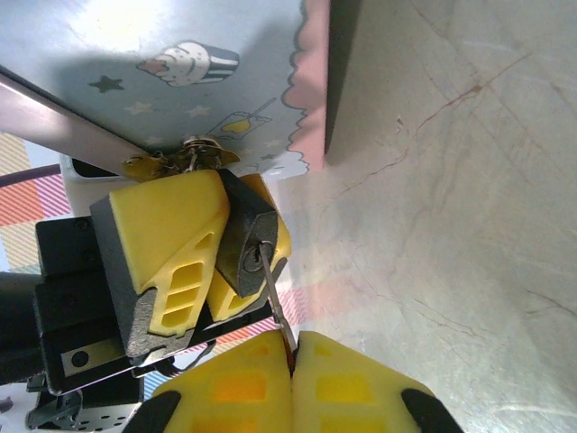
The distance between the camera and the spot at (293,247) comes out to 38cm.
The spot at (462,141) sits 8cm from the camera.
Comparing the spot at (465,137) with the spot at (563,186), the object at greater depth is the spot at (465,137).
